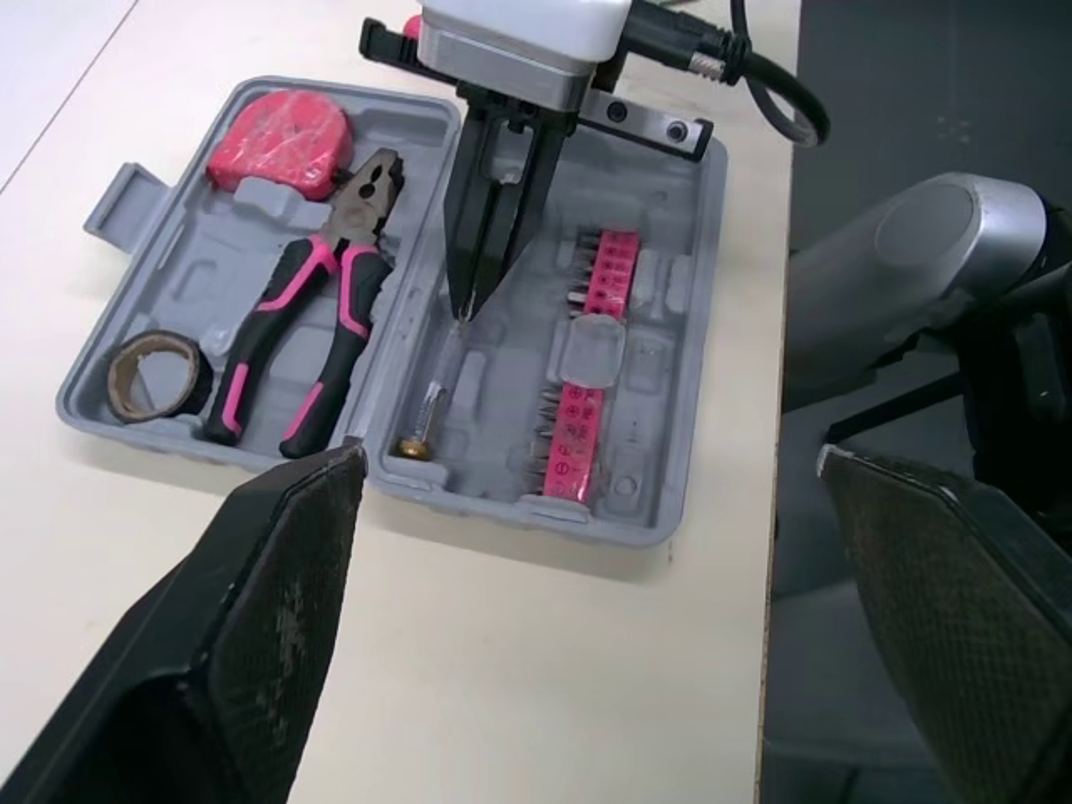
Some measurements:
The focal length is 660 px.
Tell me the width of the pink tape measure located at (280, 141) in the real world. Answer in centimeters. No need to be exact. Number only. 6
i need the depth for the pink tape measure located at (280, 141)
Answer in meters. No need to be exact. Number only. 0.31
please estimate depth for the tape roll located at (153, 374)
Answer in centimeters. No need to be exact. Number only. 27
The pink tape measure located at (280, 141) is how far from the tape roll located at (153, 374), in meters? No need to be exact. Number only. 0.13
